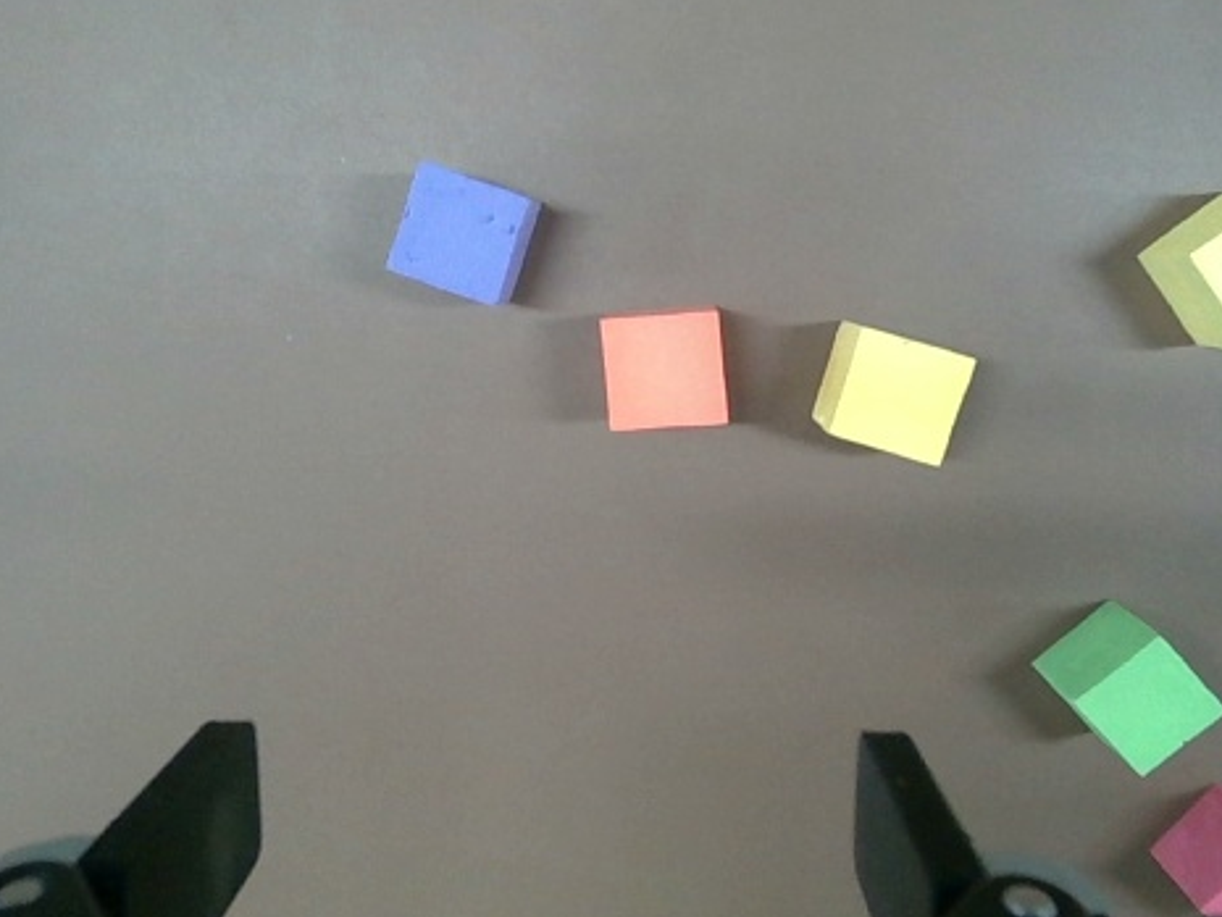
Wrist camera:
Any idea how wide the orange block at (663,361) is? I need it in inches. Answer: 2.4 in
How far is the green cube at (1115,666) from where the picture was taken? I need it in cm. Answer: 55.0 cm
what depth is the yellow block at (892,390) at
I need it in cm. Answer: 52.8 cm
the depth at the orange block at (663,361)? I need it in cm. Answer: 53.0 cm
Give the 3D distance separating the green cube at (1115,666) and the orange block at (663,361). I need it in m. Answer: 0.297 m
